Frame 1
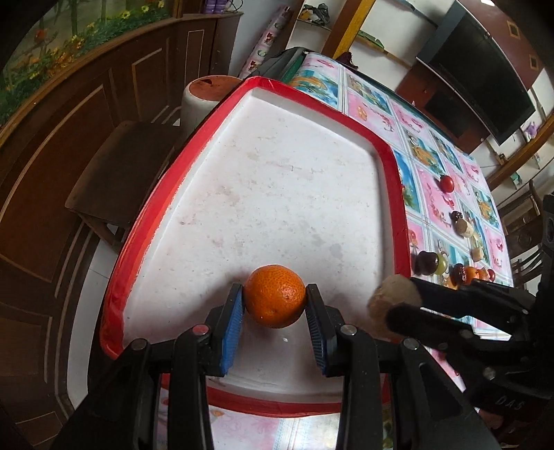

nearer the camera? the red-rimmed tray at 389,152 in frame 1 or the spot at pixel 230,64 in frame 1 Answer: red-rimmed tray at 389,152 in frame 1
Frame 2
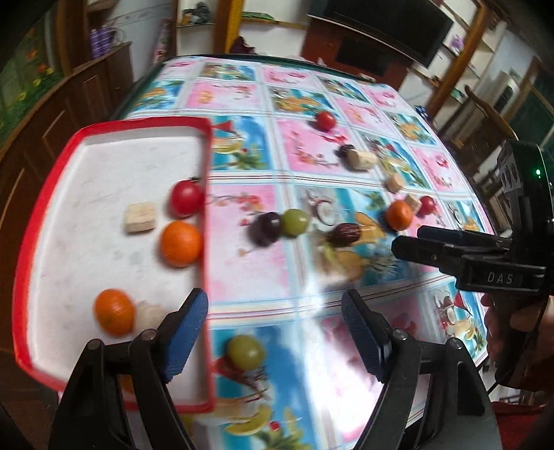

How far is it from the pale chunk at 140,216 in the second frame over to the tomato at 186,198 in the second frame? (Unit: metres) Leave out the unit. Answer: 0.044
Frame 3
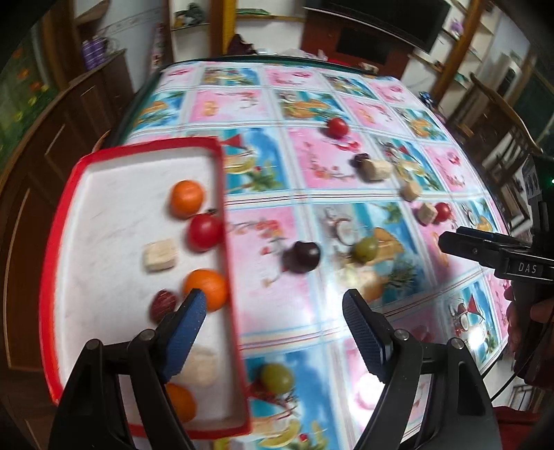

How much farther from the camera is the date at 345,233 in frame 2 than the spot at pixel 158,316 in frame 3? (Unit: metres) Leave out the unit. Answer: 0.054
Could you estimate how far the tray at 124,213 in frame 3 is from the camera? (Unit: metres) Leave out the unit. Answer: 0.192
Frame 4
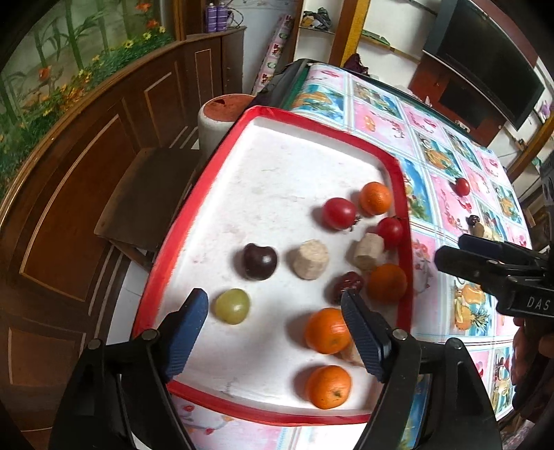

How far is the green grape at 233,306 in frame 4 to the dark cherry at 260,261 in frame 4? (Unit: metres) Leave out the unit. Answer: 0.038
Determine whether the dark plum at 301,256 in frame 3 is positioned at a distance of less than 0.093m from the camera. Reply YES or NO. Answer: NO
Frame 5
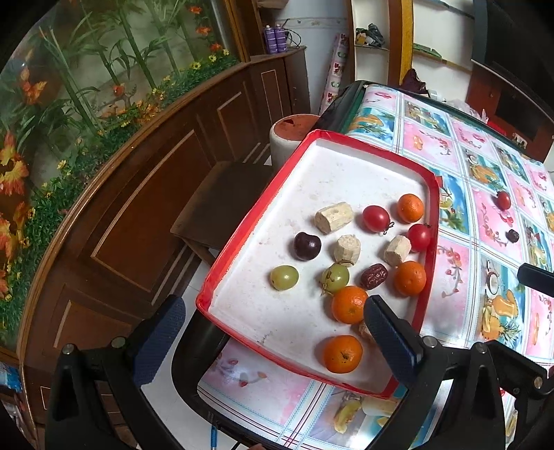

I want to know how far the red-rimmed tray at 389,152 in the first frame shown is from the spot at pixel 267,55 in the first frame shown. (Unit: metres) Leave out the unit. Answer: 1.390
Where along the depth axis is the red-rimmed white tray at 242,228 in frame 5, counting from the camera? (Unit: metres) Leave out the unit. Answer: 0.222
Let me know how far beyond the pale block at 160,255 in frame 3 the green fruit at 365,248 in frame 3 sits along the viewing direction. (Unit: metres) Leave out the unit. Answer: 0.037
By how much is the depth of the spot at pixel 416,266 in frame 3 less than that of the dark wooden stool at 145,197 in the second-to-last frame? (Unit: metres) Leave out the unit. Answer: 0.327
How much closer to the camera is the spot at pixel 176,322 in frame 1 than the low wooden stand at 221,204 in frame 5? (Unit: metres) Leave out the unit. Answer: 0.588
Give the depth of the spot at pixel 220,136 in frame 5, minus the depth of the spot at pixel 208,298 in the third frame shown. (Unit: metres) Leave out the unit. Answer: 0.855
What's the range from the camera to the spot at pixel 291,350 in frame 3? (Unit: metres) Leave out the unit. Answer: 0.165
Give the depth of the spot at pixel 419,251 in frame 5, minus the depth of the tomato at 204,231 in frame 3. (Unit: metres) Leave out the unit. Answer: 0.027
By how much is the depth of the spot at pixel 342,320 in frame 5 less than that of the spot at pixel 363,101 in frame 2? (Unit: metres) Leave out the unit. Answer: 0.263
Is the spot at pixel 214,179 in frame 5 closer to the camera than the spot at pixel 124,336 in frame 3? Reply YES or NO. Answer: NO
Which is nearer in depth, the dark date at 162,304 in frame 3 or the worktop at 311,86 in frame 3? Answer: dark date
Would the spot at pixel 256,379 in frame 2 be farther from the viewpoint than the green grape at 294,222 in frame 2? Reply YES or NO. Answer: NO
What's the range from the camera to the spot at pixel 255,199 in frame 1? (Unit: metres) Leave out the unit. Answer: 0.168
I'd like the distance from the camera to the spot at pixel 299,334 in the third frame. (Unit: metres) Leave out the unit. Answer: 0.171
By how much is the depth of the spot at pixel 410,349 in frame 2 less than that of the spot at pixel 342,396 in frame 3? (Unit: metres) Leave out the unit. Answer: 0.090
